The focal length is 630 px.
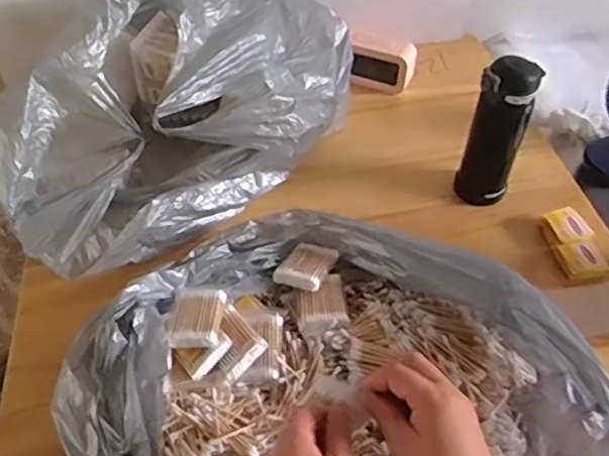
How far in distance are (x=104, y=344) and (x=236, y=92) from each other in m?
0.395

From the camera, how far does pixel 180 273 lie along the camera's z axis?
748 millimetres

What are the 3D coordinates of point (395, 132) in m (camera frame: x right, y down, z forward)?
(0.147, -0.159, 1.054)

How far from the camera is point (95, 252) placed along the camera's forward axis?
82.1 cm

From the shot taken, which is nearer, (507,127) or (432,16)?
(507,127)

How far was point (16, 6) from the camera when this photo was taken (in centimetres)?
97.1

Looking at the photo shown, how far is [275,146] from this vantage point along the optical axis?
78.1 cm

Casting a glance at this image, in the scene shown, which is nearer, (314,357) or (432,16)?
(314,357)

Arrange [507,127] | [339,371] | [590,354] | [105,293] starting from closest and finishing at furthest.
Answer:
[590,354], [339,371], [105,293], [507,127]

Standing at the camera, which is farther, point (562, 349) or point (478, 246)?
point (478, 246)

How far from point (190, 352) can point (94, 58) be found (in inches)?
16.07

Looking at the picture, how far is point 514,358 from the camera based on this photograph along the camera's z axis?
27.85 inches

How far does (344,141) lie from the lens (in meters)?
1.046

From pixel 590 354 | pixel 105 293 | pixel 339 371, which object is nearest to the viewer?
pixel 590 354

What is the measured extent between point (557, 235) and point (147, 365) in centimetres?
55.2

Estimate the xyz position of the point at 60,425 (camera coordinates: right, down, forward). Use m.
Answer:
(-0.256, 0.206, 0.650)

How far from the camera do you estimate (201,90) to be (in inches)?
30.45

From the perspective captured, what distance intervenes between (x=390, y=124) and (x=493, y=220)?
25.7cm

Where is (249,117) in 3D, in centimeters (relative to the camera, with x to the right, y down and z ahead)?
(-6.6, -13.3, 74.5)

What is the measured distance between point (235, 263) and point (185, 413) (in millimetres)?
189

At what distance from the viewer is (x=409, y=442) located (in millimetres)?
498

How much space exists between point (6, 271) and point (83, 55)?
1.589 ft

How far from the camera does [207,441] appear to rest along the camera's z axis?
0.659 meters
